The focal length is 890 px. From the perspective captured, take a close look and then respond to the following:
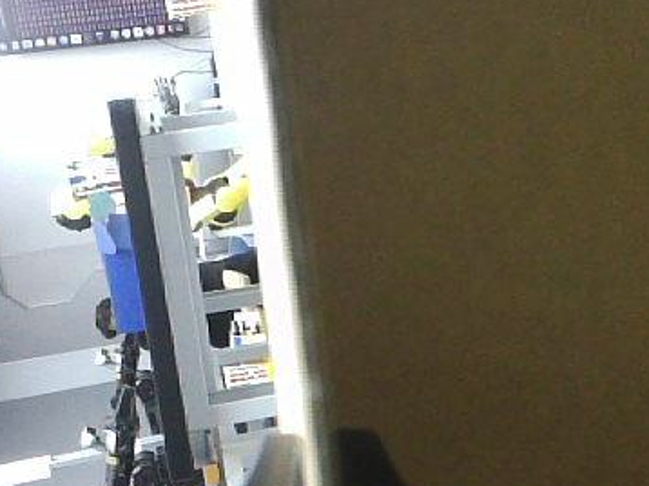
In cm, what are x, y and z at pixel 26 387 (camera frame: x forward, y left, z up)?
(524.5, 175.0, -84.8)

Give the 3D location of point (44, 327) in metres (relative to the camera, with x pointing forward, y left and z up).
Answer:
(5.141, 1.610, -0.486)

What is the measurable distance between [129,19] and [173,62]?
1.075 ft

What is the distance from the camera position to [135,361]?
95.41 inches

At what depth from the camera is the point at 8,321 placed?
509.2 cm

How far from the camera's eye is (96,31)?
16.041 ft

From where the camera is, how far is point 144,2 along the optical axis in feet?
16.153

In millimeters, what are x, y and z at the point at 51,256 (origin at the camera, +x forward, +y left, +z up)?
(5070, 1544, -78)

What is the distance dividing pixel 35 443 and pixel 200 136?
3330mm

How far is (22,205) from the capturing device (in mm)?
4987

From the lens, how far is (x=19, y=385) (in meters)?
5.229

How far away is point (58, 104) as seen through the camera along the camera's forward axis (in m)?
4.933

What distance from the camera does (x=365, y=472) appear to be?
0.102 meters

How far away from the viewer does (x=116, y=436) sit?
2346 mm
